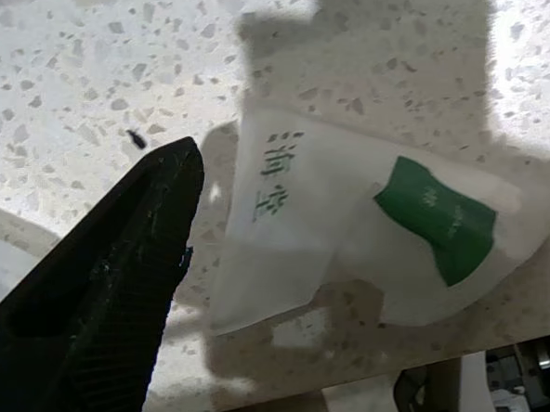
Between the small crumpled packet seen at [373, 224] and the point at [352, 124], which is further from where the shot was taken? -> the point at [352, 124]
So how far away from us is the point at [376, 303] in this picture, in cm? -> 17.4 cm
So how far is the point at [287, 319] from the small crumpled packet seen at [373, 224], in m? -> 0.064 m
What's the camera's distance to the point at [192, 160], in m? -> 0.127 m
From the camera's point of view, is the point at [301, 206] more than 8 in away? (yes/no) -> no
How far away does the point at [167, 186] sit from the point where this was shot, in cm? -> 11.3 cm
